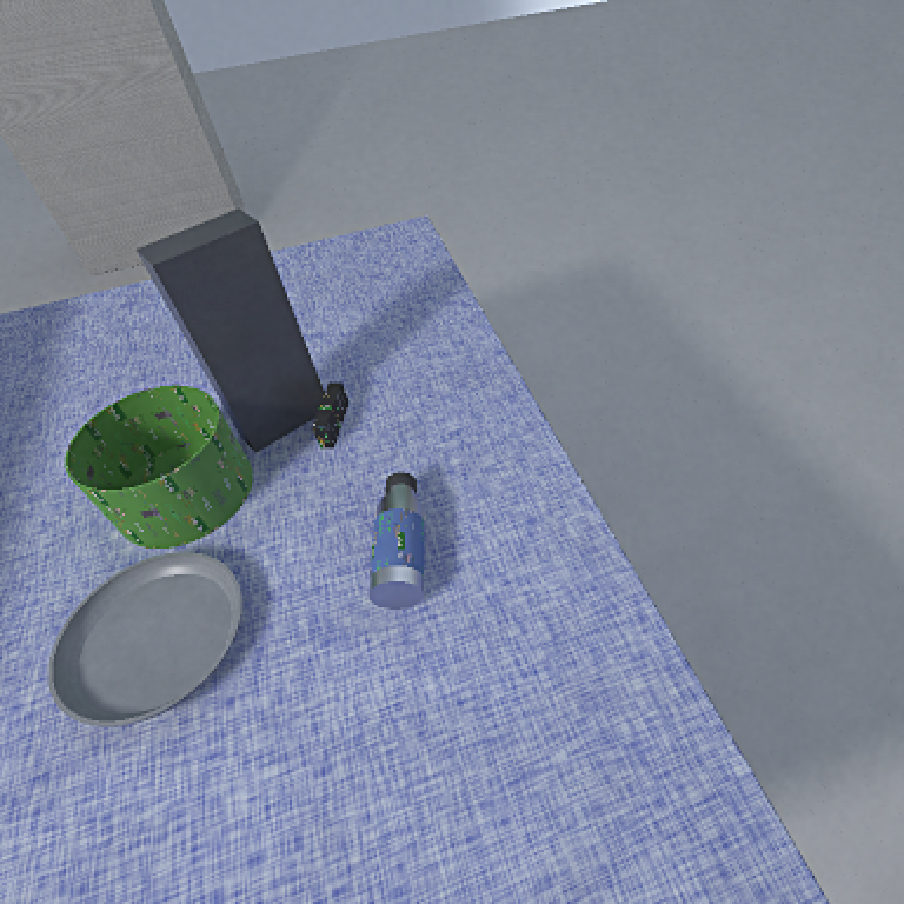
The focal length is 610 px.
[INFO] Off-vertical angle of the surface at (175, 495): 0°
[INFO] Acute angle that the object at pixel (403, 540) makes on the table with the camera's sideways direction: 89°
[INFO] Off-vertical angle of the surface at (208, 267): 0°
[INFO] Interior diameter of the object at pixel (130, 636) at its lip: 5.8 in
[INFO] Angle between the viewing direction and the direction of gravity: 43°
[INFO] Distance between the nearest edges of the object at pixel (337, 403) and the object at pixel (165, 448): 2.9 in
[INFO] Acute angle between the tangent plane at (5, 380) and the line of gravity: 90°
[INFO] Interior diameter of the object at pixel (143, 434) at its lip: 5.3 in
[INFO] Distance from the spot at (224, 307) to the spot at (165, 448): 8.1 in
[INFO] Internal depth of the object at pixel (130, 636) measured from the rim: 0.6 in
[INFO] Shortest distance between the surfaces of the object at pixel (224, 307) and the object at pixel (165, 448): 0.4 in
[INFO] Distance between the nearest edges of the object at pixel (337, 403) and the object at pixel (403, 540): 4.0 in
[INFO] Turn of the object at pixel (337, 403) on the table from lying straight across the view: 83°
